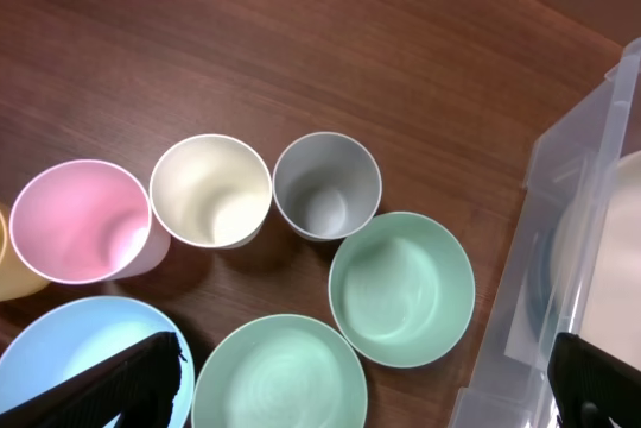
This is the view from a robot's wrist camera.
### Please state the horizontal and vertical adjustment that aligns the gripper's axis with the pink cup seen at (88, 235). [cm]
20.9 centimeters to the left and 6.8 centimeters down

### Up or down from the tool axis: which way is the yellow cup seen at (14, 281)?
down

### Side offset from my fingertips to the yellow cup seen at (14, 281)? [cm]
21.9 centimeters to the left

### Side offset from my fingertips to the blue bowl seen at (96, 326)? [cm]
20.2 centimeters to the left

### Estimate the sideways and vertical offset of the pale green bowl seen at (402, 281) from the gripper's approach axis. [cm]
3.3 centimeters to the right and 13.4 centimeters down

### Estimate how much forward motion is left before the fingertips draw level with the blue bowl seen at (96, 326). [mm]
149 millimeters

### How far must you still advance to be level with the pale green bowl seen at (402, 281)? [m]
0.216 meters

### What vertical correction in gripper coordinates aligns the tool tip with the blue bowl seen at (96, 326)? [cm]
12.8 centimeters down

